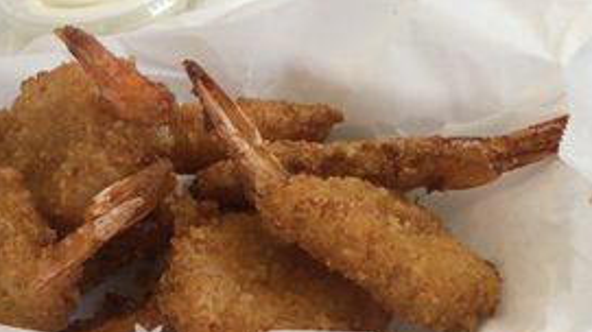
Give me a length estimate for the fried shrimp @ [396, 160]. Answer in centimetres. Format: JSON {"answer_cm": 11.3}
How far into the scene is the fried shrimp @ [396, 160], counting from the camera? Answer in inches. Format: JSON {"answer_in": 19.6}
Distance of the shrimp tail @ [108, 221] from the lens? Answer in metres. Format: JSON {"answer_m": 0.478}
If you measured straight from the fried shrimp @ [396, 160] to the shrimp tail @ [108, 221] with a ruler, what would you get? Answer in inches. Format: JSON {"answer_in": 3.5}
